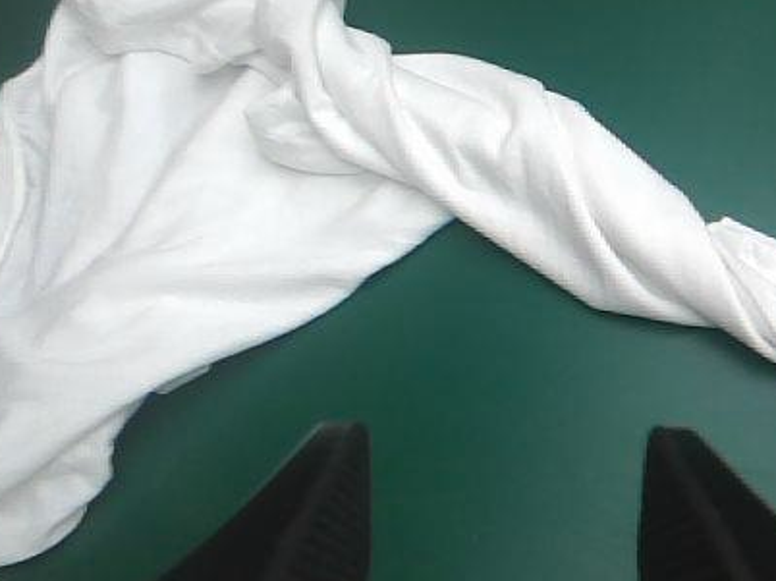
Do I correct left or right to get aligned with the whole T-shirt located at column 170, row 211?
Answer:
Compared with the jaws, the whole T-shirt located at column 170, row 211 is off to the left.
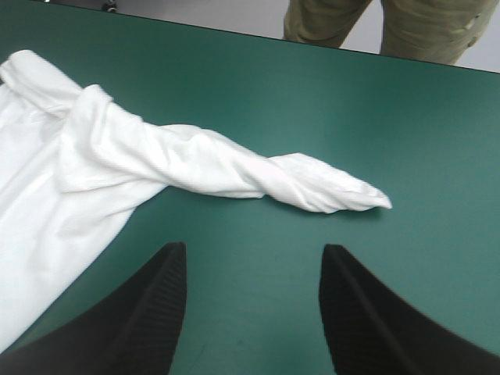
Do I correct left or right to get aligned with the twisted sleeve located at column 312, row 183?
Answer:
Compared with the jaws, the twisted sleeve located at column 312, row 183 is off to the right.
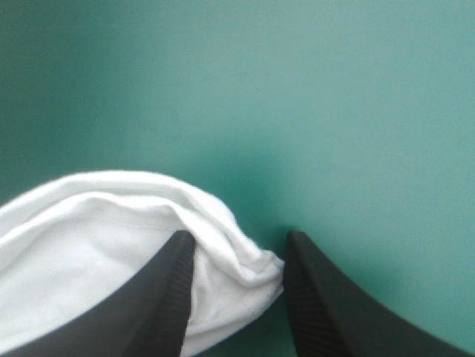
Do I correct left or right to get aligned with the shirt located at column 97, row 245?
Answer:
Compared with the jaws, the shirt located at column 97, row 245 is off to the left.
